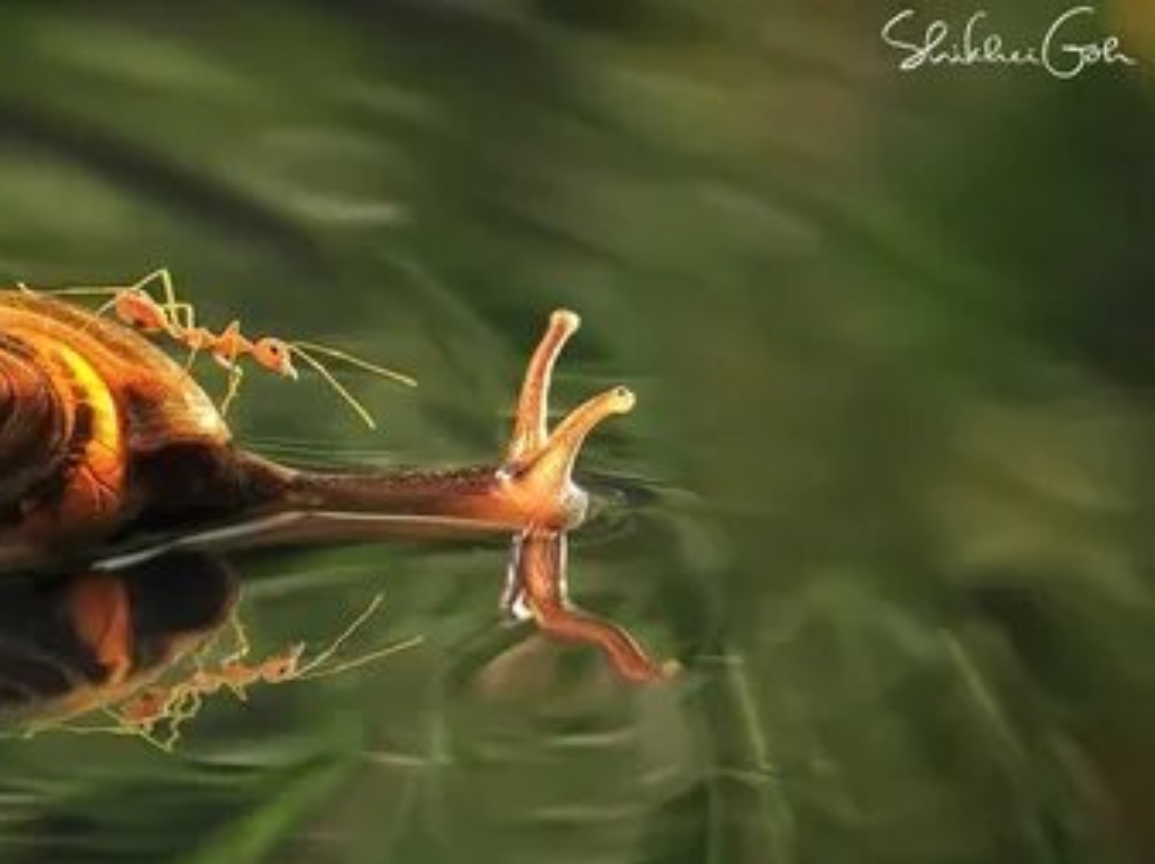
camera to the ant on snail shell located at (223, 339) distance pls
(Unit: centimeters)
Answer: 10.9 centimetres
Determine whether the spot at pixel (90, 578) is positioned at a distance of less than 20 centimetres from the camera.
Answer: yep
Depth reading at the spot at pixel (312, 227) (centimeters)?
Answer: 11.1 centimetres
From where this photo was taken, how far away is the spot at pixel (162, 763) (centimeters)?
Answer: 10.1 centimetres
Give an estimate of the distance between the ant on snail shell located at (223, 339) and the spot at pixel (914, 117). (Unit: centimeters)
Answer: 2.3 centimetres
